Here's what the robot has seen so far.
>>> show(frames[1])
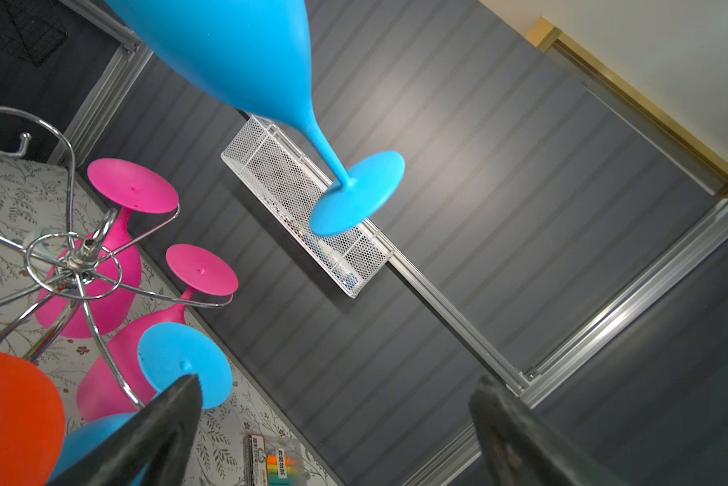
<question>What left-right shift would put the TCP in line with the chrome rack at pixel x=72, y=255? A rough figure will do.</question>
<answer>My estimate is 7 in left.</answer>
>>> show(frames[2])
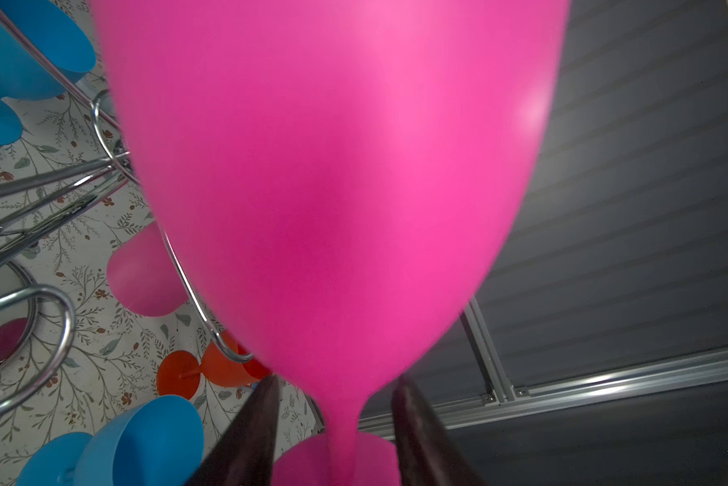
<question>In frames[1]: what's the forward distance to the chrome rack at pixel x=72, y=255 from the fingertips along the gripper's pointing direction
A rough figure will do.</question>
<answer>About 4 in.</answer>
